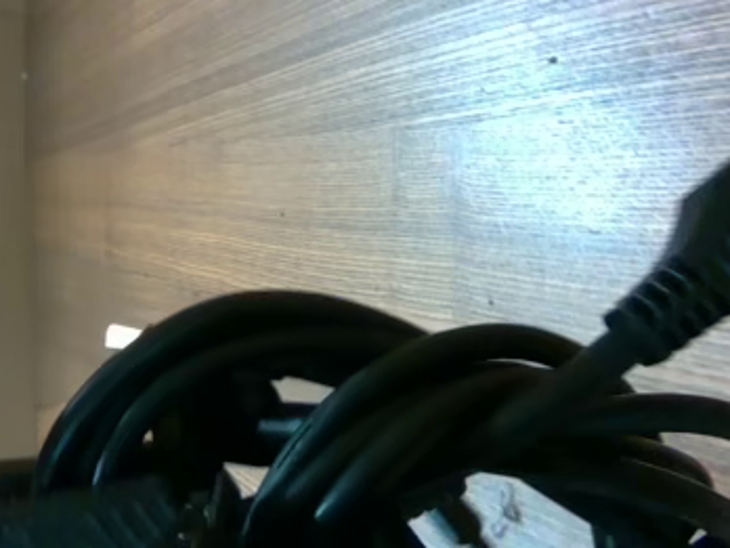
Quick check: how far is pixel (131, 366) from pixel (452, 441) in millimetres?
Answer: I get 51 millimeters.
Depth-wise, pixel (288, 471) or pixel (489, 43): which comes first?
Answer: Pixel (288, 471), it seems.
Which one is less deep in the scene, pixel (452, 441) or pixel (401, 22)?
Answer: Pixel (452, 441) is nearer.
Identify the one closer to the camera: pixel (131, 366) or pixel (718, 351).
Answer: The closer one is pixel (131, 366).
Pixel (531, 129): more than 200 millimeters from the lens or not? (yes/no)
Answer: yes
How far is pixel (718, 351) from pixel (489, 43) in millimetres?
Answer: It's about 144 millimeters.
